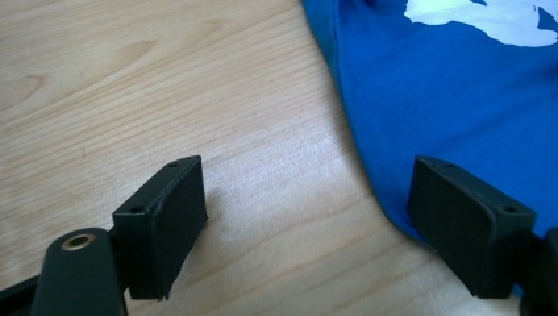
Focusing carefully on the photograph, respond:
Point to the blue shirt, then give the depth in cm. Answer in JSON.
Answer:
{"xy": [461, 99], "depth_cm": 12.7}

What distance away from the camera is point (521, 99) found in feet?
0.42

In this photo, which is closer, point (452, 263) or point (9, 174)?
point (452, 263)

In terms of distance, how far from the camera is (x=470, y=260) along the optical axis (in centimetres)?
6.7

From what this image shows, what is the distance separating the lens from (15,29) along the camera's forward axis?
0.14 meters

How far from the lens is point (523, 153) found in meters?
0.12

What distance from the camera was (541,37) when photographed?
14.4 cm

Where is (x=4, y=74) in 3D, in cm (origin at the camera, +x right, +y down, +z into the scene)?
(-12.3, -3.8, 12.8)

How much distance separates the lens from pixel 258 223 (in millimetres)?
103

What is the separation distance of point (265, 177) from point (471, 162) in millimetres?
75

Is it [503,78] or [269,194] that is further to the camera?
[503,78]

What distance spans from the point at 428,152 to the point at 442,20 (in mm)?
90

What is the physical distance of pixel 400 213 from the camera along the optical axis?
3.97 inches

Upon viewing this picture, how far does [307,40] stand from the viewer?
14.3cm

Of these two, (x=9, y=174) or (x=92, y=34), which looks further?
(x=92, y=34)

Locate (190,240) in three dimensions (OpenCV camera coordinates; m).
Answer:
(-0.025, 0.023, 0.079)

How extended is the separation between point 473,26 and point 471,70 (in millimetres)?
30

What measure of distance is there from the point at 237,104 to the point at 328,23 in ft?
0.20
